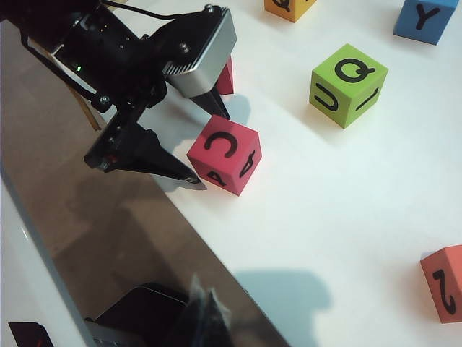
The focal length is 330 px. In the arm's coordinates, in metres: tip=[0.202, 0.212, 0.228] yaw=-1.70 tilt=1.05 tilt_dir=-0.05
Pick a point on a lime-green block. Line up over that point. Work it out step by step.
Lime-green block: at (347, 83)
Where the gripper would land: (258, 332)
Gap right in the picture ≈ 0.091 m
Gap up in the picture ≈ 0.213 m
Picture right, in the arm's axes = (cos(yaw), sin(yaw)) = (cos(-1.70), sin(-1.70)) = (-0.129, -0.992)
Picture up, in the arm's axes = (-sin(yaw), cos(yaw)) = (0.992, -0.129)
Move = gap right × picture right + gap up × picture up = 0.091 × (-0.129, -0.992) + 0.213 × (0.992, -0.129) = (0.200, -0.118) m
Target = tip + move = (0.202, 0.212) + (0.200, -0.118) = (0.402, 0.094) m
Length of the move = √(0.200² + (-0.118)²) = 0.232 m
Lined up before moving (within 0.02 m)? 0.232 ≥ 0.02, so no
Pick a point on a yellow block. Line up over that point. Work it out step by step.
Yellow block: at (289, 12)
Where the gripper would land: (258, 332)
Gap right in the picture ≈ 0.045 m
Gap up in the picture ≈ 0.366 m
Picture right, in the arm's axes = (cos(yaw), sin(yaw)) = (cos(-1.70), sin(-1.70)) = (-0.129, -0.992)
Picture up, in the arm's axes = (-sin(yaw), cos(yaw)) = (0.992, -0.129)
Move = gap right × picture right + gap up × picture up = 0.045 × (-0.129, -0.992) + 0.366 × (0.992, -0.129) = (0.357, -0.092) m
Target = tip + move = (0.202, 0.212) + (0.357, -0.092) = (0.559, 0.120) m
Length of the move = √(0.357² + (-0.092)²) = 0.369 m
Lined up before moving (within 0.02 m)? 0.369 ≥ 0.02, so no
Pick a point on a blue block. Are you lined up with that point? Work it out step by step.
Blue block: at (422, 21)
Where the gripper would land: (258, 332)
Gap right in the picture ≈ 0.188 m
Gap up in the picture ≈ 0.311 m
Picture right, in the arm's axes = (cos(yaw), sin(yaw)) = (cos(-1.70), sin(-1.70)) = (-0.129, -0.992)
Picture up, in the arm's axes = (-sin(yaw), cos(yaw)) = (0.992, -0.129)
Move = gap right × picture right + gap up × picture up = 0.188 × (-0.129, -0.992) + 0.311 × (0.992, -0.129) = (0.284, -0.227) m
Target = tip + move = (0.202, 0.212) + (0.284, -0.227) = (0.486, -0.015) m
Length of the move = √(0.284² + (-0.227)²) = 0.364 m
Lined up (within 0.02 m)? 0.364 ≥ 0.02, so no
